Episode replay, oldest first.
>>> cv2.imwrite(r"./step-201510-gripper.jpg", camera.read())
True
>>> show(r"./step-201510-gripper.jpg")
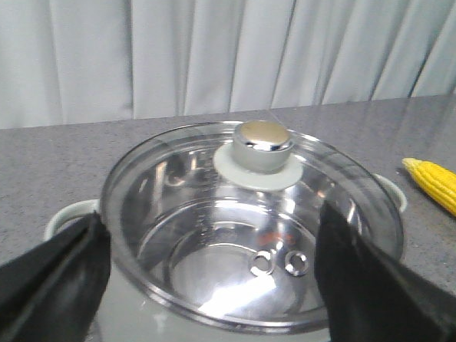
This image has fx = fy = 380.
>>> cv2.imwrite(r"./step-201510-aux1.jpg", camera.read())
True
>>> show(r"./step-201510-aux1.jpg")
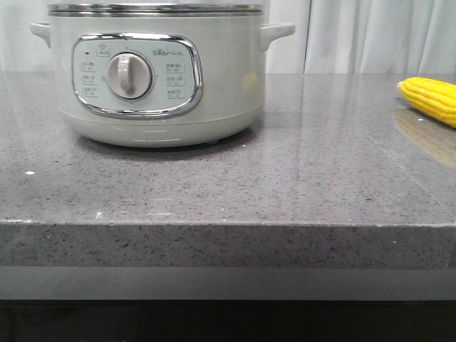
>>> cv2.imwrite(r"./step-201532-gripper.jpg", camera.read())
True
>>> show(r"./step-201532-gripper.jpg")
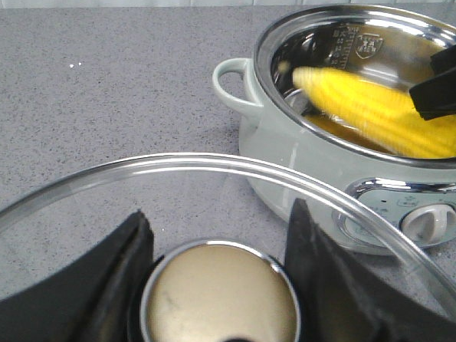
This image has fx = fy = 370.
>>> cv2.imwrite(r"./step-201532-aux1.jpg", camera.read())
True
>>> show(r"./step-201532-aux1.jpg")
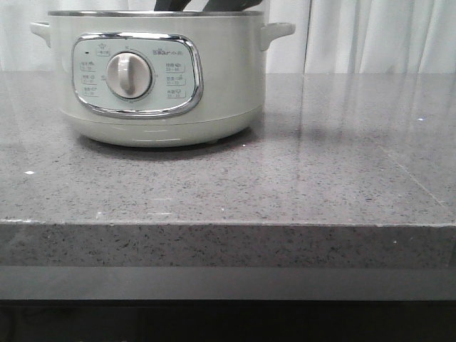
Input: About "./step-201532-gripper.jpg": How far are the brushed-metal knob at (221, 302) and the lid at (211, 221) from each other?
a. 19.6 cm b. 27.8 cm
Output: b. 27.8 cm
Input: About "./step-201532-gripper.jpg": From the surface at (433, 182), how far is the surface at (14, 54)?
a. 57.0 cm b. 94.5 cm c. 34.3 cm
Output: a. 57.0 cm
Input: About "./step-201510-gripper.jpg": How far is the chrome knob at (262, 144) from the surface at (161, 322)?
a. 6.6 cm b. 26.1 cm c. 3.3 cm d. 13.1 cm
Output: d. 13.1 cm
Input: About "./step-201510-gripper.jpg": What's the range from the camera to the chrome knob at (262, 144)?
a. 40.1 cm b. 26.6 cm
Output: b. 26.6 cm
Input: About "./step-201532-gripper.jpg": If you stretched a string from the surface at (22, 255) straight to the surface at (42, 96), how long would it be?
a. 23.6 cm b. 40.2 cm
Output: a. 23.6 cm
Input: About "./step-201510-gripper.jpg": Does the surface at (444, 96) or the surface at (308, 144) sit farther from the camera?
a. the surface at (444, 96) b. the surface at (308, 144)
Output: a. the surface at (444, 96)
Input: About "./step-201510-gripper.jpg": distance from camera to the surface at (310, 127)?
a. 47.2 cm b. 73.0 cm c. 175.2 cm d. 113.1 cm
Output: b. 73.0 cm
